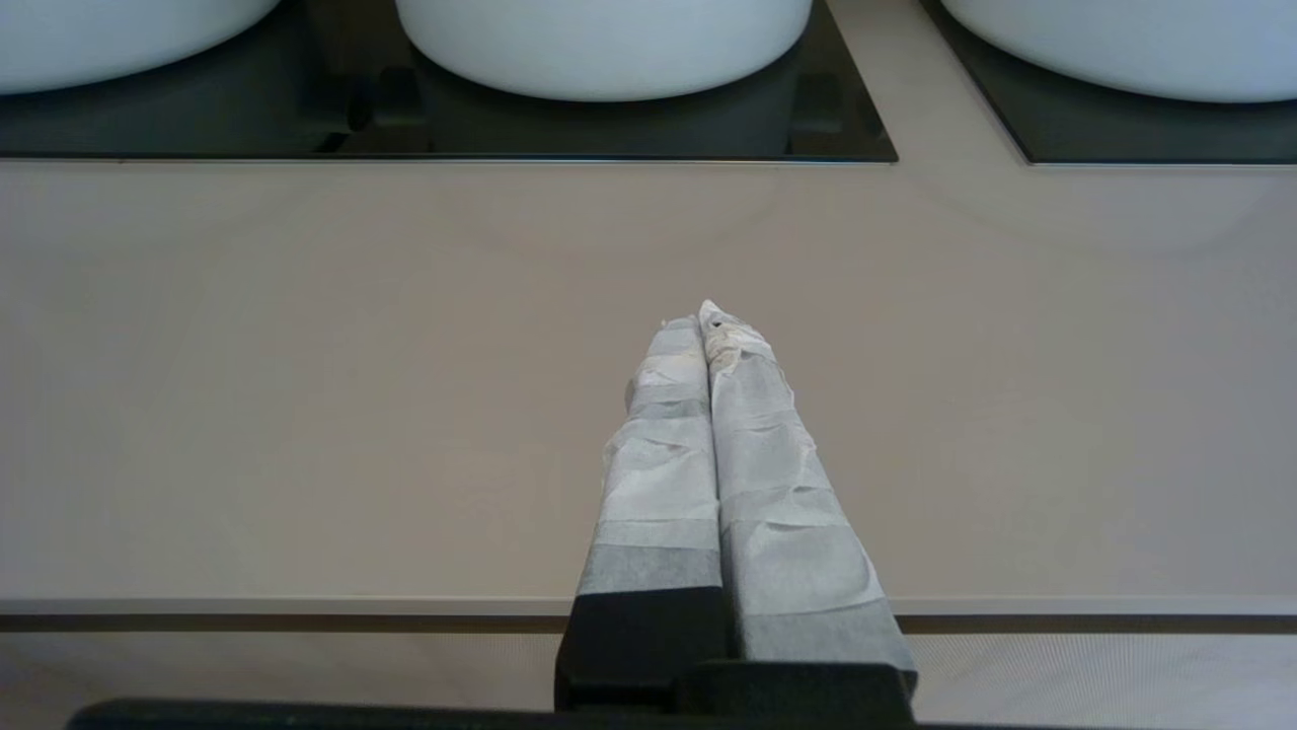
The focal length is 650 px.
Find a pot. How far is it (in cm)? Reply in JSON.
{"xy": [555, 49], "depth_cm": 40.4}
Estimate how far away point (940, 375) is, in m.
0.298
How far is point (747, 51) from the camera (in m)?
0.429
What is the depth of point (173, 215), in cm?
36.3
